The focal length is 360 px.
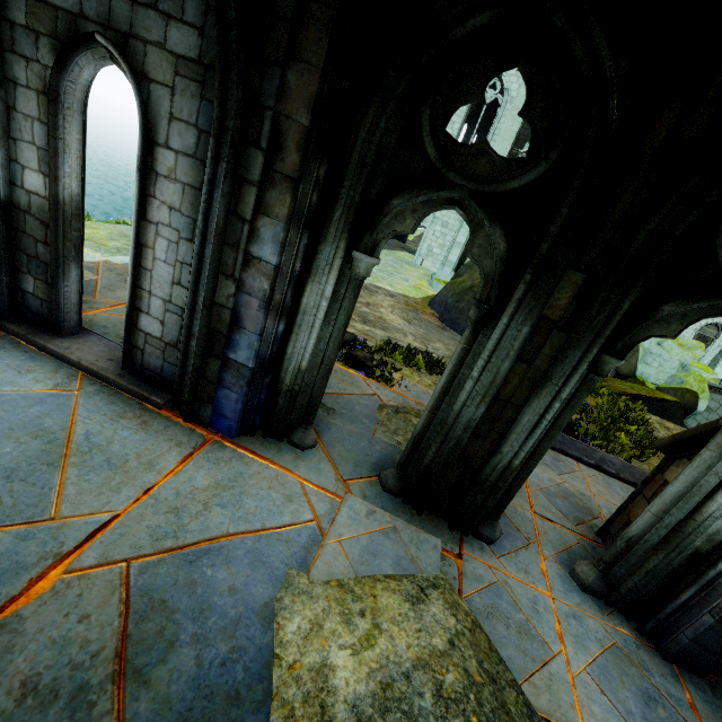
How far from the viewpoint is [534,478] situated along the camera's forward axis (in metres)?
5.12

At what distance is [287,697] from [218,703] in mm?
378

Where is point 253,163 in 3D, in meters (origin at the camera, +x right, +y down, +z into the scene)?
(-0.82, -1.51, 2.75)

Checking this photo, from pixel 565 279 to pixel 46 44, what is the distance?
4628 mm

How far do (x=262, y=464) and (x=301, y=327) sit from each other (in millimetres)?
1433

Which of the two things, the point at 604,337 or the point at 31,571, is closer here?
the point at 31,571

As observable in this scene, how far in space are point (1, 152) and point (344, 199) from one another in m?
3.35

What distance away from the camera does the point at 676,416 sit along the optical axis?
10.8 metres

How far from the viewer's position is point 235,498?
10.4ft

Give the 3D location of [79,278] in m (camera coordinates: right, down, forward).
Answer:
(-3.05, -0.90, 3.92)

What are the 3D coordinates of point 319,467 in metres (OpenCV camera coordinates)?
(-0.44, 1.14, 3.86)

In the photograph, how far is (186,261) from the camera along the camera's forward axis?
332 centimetres

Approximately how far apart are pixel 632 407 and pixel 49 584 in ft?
35.1

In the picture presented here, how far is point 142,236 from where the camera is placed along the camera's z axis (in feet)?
11.0

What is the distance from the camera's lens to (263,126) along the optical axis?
2637mm

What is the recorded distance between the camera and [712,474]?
304cm

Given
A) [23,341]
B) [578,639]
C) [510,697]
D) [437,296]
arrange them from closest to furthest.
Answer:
1. [510,697]
2. [578,639]
3. [23,341]
4. [437,296]

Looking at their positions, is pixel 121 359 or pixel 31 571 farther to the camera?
pixel 121 359

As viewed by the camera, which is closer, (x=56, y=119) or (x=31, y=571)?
(x=31, y=571)

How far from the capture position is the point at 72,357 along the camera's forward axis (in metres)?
3.84

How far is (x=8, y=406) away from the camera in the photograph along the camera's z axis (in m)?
3.20

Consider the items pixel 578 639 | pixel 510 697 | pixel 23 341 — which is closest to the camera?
pixel 510 697

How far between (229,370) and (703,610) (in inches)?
185
